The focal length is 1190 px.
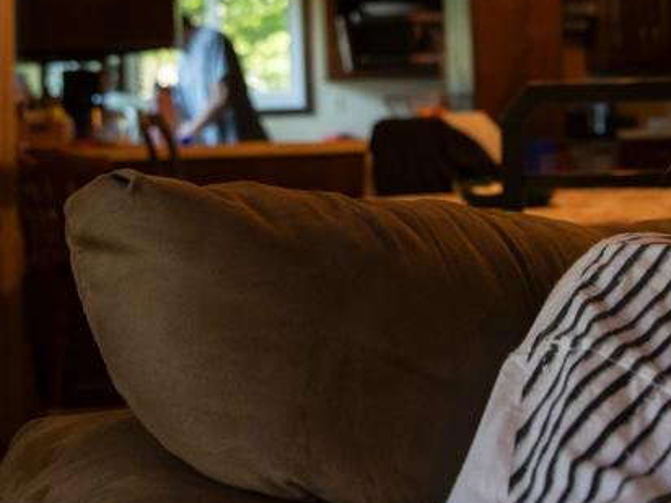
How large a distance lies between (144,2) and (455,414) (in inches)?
176

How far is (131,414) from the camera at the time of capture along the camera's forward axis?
1.11 meters

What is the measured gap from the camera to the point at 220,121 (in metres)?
5.31

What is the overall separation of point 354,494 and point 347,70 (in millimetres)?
5469

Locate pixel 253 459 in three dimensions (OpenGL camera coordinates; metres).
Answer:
(-0.06, -0.15, -0.92)

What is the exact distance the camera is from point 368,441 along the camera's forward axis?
93 cm

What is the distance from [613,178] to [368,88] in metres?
4.29

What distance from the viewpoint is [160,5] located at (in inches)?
204

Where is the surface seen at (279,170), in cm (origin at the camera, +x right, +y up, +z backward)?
(-20, 29, -434)

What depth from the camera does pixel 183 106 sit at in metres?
5.46

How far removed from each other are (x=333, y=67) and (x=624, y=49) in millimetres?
2327

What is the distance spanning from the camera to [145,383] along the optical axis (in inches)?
37.5

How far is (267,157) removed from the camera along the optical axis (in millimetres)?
4340

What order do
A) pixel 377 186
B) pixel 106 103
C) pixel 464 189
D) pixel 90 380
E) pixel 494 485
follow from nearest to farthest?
pixel 494 485
pixel 464 189
pixel 377 186
pixel 90 380
pixel 106 103

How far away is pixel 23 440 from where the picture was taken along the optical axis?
1156 millimetres

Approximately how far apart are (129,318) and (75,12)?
445cm

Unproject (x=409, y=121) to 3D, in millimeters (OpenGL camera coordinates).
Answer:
(232, 409, -3740)

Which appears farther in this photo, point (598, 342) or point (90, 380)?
point (90, 380)

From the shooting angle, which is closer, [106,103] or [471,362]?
[471,362]

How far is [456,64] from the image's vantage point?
553 cm

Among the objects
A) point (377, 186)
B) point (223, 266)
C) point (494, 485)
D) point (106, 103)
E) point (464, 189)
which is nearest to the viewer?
point (494, 485)

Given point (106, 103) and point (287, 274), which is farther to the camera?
point (106, 103)

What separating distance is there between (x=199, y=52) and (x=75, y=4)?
0.54 m
